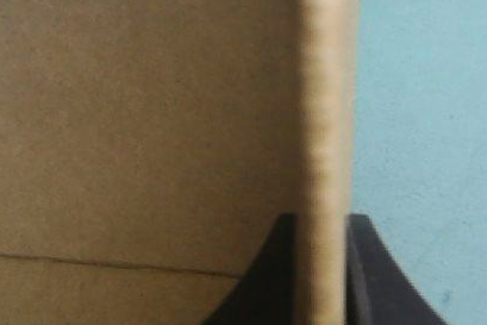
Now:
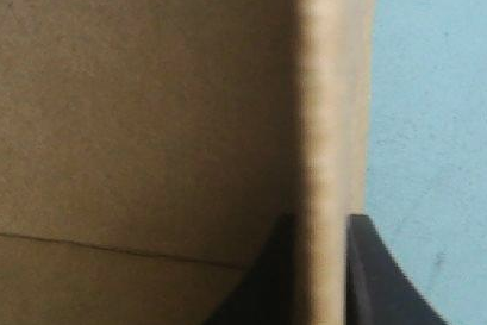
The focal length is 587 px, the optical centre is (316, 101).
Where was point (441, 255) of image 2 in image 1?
[448, 293]
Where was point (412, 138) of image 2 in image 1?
[424, 196]
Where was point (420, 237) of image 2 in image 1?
[431, 277]
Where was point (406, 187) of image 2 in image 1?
[419, 235]
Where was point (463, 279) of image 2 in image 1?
[468, 315]
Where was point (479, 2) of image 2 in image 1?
[478, 93]
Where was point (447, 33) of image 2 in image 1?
[452, 116]
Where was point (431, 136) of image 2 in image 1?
[440, 195]
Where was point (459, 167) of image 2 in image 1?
[463, 221]
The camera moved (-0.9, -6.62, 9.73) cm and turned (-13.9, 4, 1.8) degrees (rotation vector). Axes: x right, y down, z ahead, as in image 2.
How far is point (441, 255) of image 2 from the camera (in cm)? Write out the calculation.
Match in image 1: (448, 293)
Lens distortion: small
Without the rotation = (448, 293) rotated by (13.9, -4, -1.8) degrees = (404, 139)
Shift in y = 139 - 255 = -116 px
Pixels from centre = 139 - 101 = 38 px
Depth = (focal length * move down - pixels from centre * move ahead) / shift = (587 * (-6.62) - 38 * 9.73) / (-116) = (-3885.94 - 369.74) / (-116) = -4255.68 / (-116) = 36.7 cm
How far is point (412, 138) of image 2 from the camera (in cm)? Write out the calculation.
Match in image 1: (424, 196)
Lens distortion: small
Without the rotation = (424, 196) rotated by (13.9, -4, -1.8) degrees = (382, 50)
Shift in y = 50 - 138 = -88 px
Pixels from centre = 50 - 101 = -51 px
Depth = (focal length * move down - pixels from centre * move ahead) / shift = (587 * (-6.62) - (-51) * 9.73) / (-88) = (-3885.94 - (-496.23)) / (-88) = -3389.71 / (-88) = 38.5 cm
